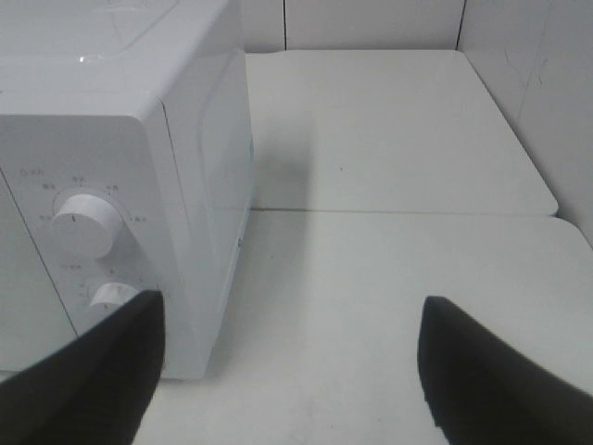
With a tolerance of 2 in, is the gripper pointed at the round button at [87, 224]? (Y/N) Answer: N
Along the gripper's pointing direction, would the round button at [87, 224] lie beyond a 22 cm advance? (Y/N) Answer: N
